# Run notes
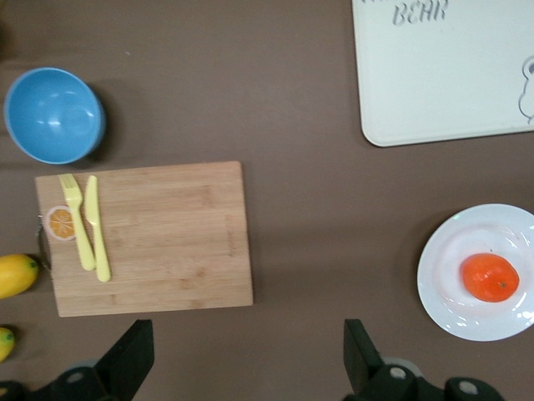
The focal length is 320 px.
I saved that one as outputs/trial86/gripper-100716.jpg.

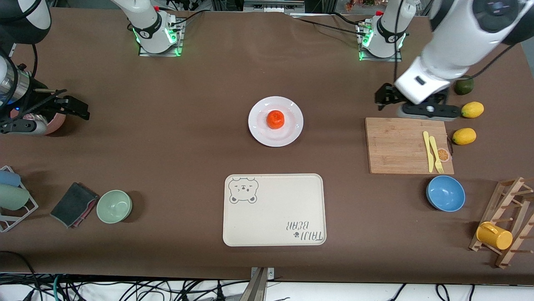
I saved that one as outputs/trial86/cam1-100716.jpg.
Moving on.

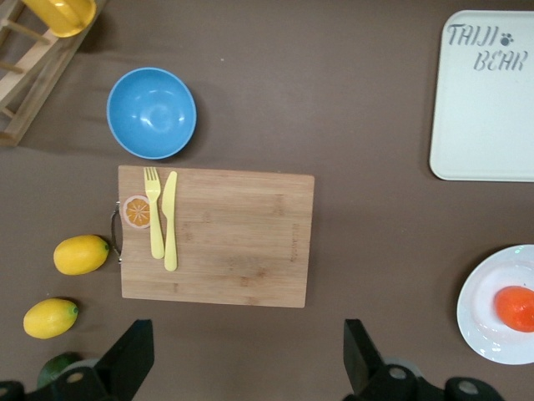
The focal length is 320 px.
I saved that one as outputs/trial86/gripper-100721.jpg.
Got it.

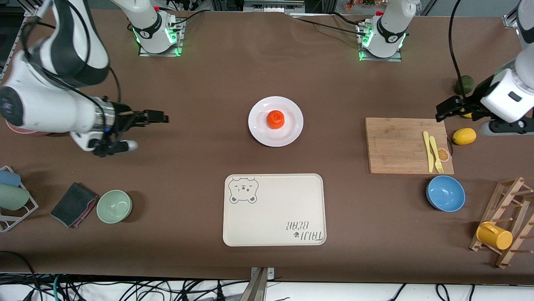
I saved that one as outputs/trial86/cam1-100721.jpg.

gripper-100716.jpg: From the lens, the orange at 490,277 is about 47.9 centimeters away.
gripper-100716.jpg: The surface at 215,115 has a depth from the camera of 50.8 centimeters.
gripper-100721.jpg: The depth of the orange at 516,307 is 54.1 centimeters.
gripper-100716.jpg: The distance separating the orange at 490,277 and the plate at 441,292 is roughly 7.9 centimeters.
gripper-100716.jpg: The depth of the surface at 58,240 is 52.2 centimeters.
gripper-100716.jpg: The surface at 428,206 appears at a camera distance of 52.2 centimeters.
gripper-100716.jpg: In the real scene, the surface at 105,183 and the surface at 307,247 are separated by 33.9 centimeters, point to point.
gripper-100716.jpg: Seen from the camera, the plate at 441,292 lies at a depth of 53.1 centimeters.
